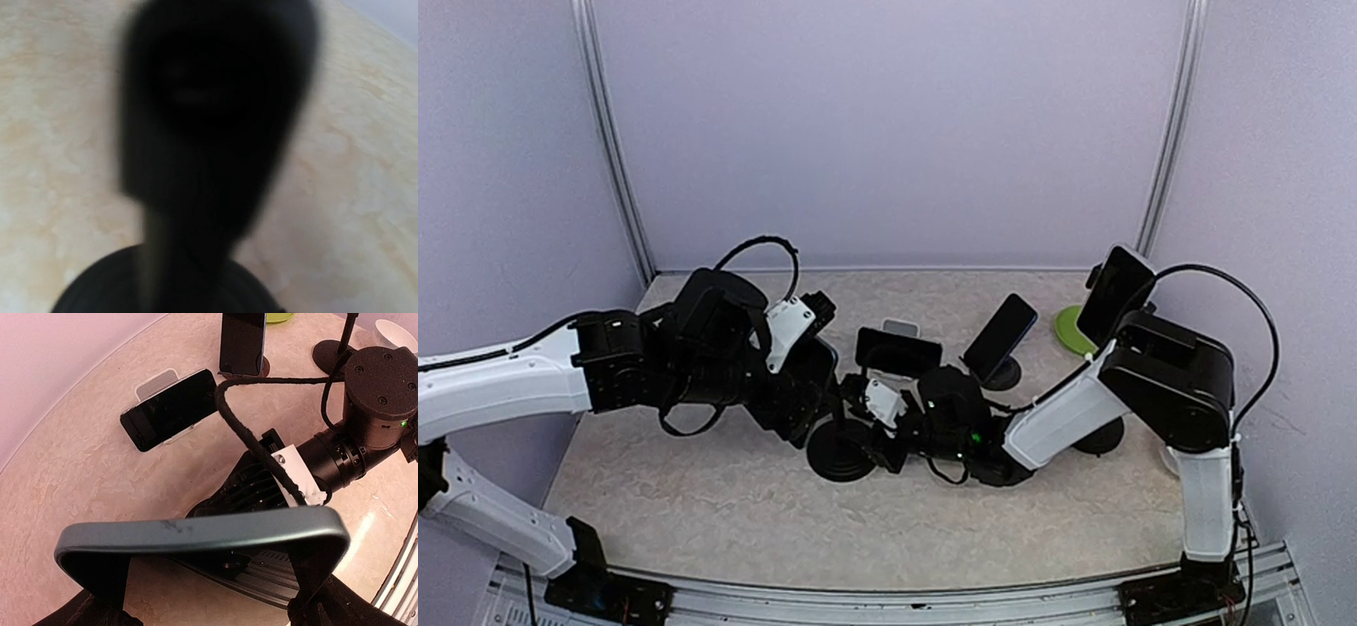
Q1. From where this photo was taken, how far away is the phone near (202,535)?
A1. 44 millimetres

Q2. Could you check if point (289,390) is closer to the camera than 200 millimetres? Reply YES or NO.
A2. NO

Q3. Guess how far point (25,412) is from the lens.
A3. 419 millimetres

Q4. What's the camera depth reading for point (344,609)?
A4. 51 millimetres

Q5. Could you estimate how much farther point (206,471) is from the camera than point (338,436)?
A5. 154 millimetres

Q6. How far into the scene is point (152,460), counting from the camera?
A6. 351 millimetres

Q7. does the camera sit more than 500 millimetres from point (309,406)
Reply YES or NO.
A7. NO

